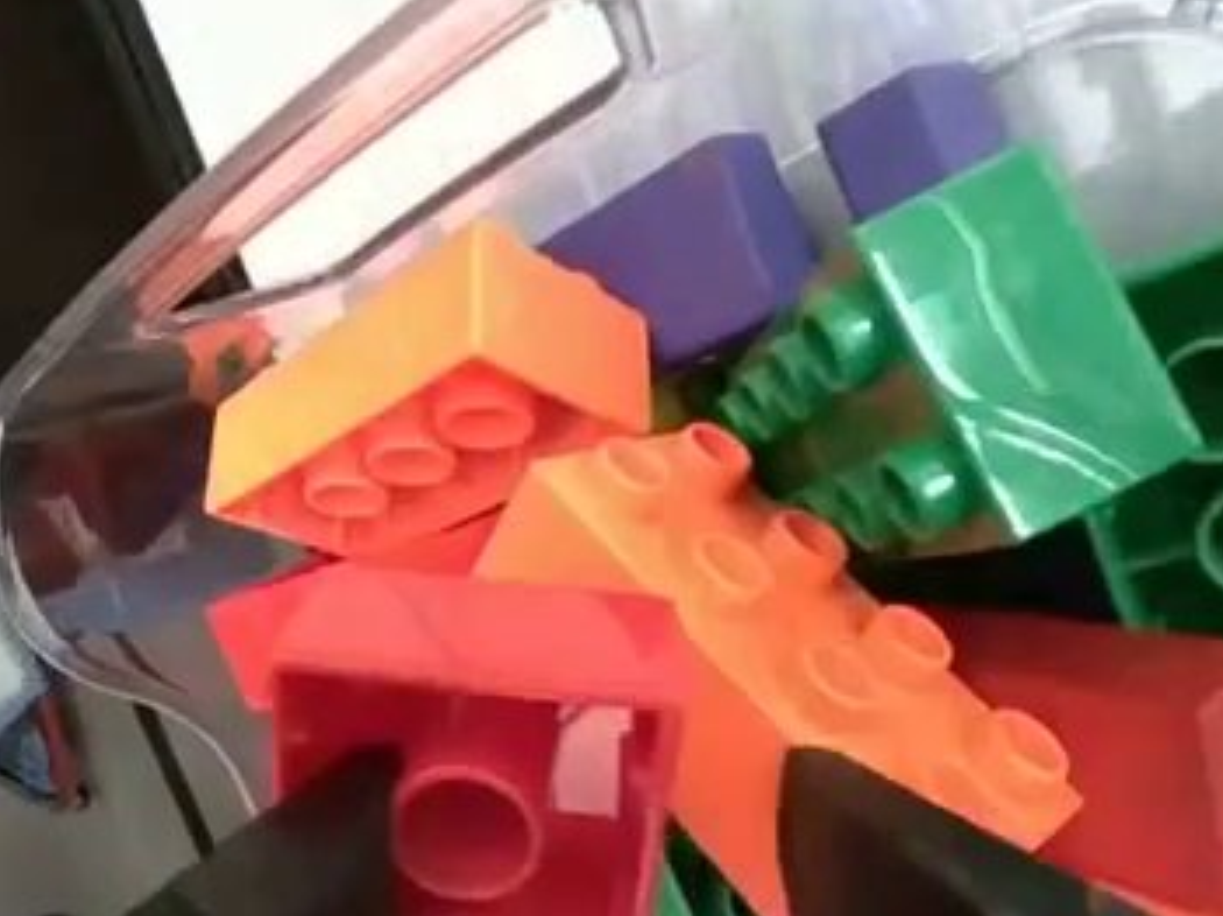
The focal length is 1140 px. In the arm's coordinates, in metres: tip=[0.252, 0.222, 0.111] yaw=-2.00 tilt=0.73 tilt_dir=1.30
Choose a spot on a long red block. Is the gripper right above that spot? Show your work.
Long red block: at (480, 893)
Going straight down, the gripper lands at: (607, 796)
Error right in the image ≈ 0.001 m
Error up in the image ≈ 0.002 m
Image right, in the arm's axes = (cos(yaw), sin(yaw)) = (cos(-2.00), sin(-2.00)) = (-0.416, -0.909)
Image up, in the arm's axes = (-sin(yaw), cos(yaw)) = (0.909, -0.416)
Move = error right * image right + error up * image up = 0.001 * (-0.416, -0.909) + 0.002 * (0.909, -0.416) = (0.001, -0.002) m
Target = tip + move = (0.252, 0.222) + (0.001, -0.002) = (0.253, 0.220) m
Distance to move = sqrt(0.001^2 + (-0.002)^2) = 0.002 m
Lined up (within 0.02 m)? 0.002 < 0.02, so yes
